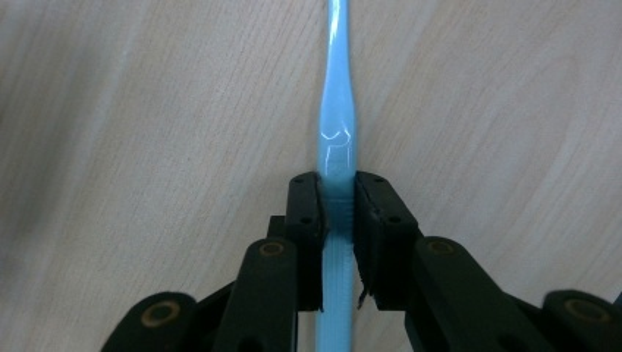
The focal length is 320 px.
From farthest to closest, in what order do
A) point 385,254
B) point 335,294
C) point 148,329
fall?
point 335,294 > point 385,254 > point 148,329

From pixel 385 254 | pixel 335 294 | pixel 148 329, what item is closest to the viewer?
pixel 148 329

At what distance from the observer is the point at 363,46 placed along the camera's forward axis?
0.104m

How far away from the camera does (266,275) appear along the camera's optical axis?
6.1cm

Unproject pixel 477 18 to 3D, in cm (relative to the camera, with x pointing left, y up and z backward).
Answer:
(-5.4, 5.1, -10.2)

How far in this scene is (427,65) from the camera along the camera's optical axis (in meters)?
0.105

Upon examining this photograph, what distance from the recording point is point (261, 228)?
0.114 m

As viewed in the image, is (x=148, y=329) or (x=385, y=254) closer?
(x=148, y=329)

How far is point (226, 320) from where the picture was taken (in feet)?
0.166

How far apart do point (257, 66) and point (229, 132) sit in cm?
2.4

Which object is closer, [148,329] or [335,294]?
[148,329]

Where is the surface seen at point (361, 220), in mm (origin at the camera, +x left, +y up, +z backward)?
(-13, -12, -85)

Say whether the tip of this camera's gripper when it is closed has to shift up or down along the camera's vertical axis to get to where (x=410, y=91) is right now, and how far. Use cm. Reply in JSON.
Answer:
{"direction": "up", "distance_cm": 3.6}

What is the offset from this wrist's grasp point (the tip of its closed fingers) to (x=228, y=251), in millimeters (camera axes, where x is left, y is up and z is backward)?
(40, -20, -2)

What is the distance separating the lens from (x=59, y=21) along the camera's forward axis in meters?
0.101

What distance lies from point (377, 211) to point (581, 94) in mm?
89

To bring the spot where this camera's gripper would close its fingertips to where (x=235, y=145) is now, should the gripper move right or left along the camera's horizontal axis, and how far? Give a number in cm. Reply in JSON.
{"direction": "left", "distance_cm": 3.5}

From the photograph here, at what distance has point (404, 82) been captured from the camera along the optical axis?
0.347 feet

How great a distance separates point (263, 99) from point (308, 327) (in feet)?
0.252

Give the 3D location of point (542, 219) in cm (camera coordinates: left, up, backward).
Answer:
(-8.3, -1.6, -11.4)

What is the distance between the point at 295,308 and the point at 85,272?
0.103 m

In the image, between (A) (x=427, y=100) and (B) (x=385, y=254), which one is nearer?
(B) (x=385, y=254)

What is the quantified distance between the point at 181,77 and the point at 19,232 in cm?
8.2

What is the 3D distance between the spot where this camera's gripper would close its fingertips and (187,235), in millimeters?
56

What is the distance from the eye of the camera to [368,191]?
0.279 feet

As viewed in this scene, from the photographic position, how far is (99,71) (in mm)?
104

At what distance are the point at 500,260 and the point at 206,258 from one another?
0.354 feet
